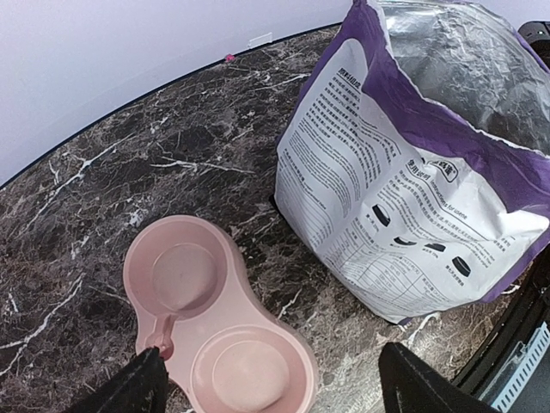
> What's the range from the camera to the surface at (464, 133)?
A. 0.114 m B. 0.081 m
A. 0.114 m
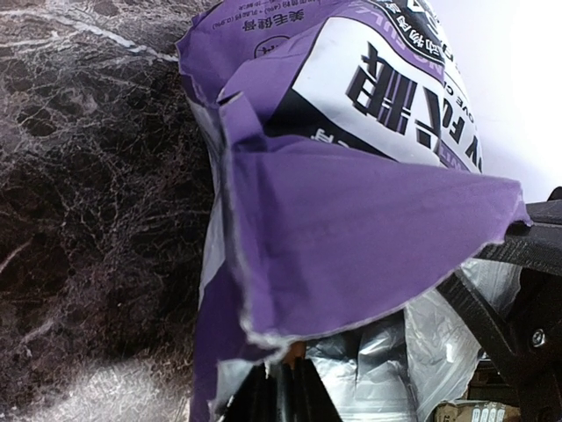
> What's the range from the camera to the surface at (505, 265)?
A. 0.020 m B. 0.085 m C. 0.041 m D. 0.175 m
B. 0.085 m
